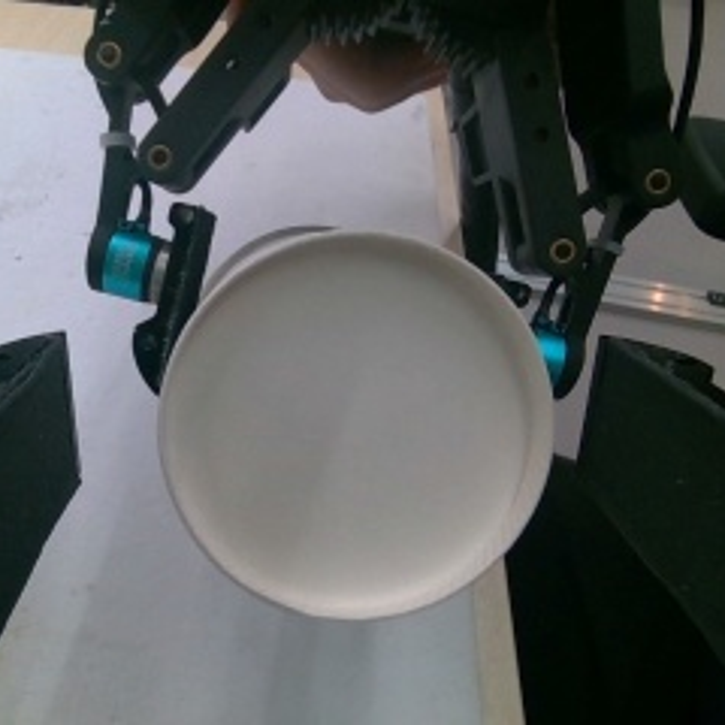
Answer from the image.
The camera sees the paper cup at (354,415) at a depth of 8.3 cm.
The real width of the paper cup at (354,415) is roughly 4.9 cm.
